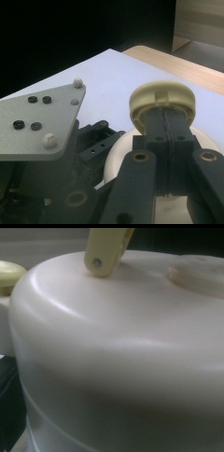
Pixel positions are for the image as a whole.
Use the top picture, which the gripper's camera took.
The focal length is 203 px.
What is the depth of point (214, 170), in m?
0.063
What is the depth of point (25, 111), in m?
0.098
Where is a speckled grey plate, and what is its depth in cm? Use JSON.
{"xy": [11, 123], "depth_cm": 8.9}
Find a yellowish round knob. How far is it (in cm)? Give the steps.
Location: (162, 99)
Edge pixels: (129, 110), (194, 99)
Size in the image = √((194 − 129)² + (110 − 99)²) = 66 px
Actual size ≈ 3.5 cm
Distance from the camera = focal length × actual size ÷ size in the image = 203 × 3.5 ÷ 66 = 10.8 cm
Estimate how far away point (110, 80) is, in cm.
41.3
